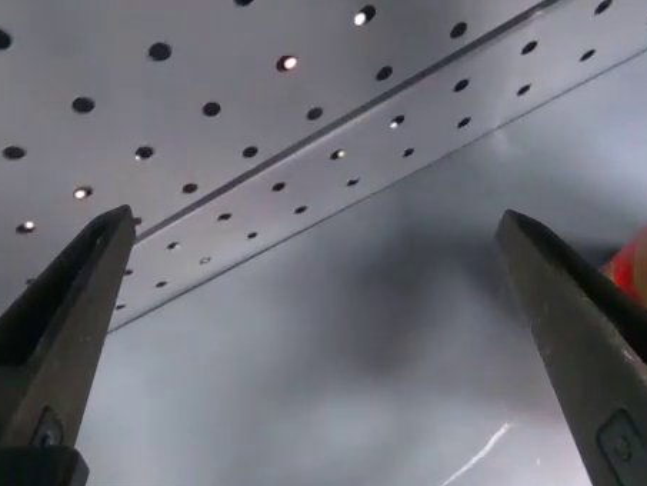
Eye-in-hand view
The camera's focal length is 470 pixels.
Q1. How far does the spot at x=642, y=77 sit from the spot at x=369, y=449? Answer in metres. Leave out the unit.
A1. 0.180

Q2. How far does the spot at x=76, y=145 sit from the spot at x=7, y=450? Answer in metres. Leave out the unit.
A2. 0.091

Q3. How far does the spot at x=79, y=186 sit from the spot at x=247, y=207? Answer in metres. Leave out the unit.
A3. 0.064

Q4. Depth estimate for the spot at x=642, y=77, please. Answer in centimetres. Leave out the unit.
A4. 19.3

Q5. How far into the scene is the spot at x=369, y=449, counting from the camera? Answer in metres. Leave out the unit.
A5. 0.176

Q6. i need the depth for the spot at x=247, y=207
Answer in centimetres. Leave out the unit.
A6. 18.1

